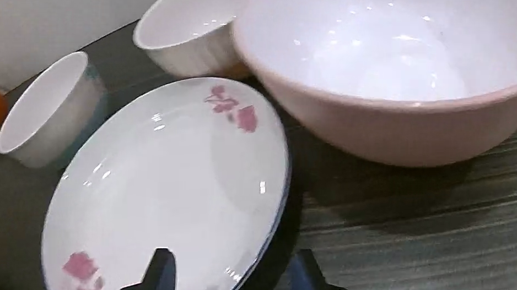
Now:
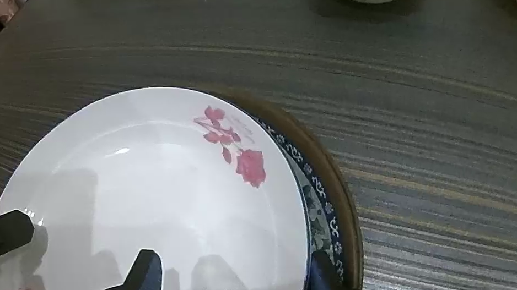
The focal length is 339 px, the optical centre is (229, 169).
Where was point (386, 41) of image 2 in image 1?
hidden
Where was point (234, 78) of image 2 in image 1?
[5, 251]
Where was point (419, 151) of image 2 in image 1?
out of view
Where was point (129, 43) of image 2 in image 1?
out of view
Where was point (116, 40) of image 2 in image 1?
out of view
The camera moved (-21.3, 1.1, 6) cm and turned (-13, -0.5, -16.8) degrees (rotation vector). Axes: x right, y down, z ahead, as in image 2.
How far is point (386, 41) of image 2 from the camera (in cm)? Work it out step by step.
Match in image 1: hidden, so can't triangulate
Depth: about 18.6 cm
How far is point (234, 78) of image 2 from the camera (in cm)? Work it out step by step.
Match in image 1: (5, 251)
Lens distortion: too large to triangulate
Depth: about 20.3 cm
